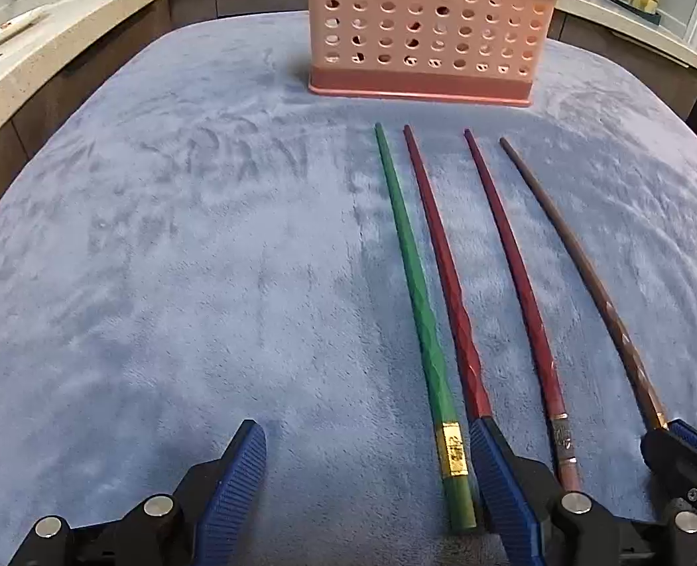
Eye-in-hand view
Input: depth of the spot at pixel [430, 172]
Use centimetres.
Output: 23.1 cm
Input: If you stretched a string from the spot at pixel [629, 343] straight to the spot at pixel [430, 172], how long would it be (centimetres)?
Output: 14.5 cm
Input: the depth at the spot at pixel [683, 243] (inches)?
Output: 8.1 in
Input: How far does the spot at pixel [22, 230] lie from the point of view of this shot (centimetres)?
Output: 20.4 cm
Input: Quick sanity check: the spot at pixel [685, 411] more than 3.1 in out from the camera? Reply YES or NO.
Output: YES
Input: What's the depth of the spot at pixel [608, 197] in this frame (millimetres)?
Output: 228 mm
